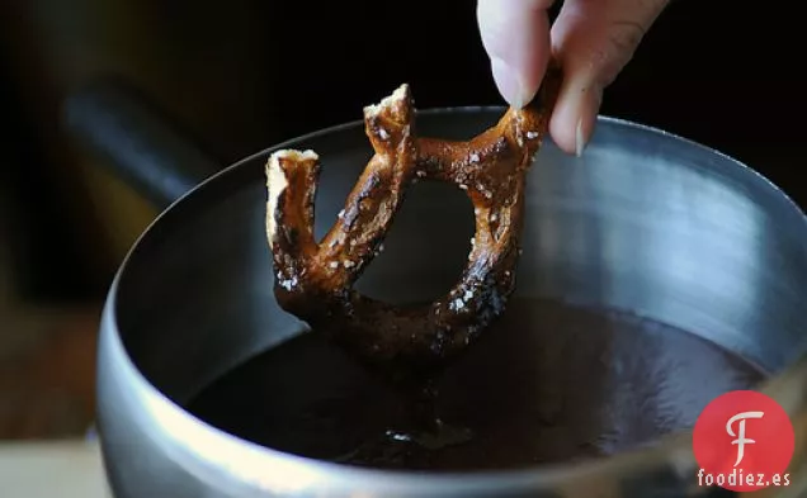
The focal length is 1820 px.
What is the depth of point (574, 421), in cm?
41.3
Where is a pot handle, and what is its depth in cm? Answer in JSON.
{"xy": [136, 141], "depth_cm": 48.0}
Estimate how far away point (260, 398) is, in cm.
43.3
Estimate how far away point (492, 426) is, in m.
0.41
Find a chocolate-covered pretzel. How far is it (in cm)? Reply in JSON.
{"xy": [376, 213], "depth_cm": 40.1}
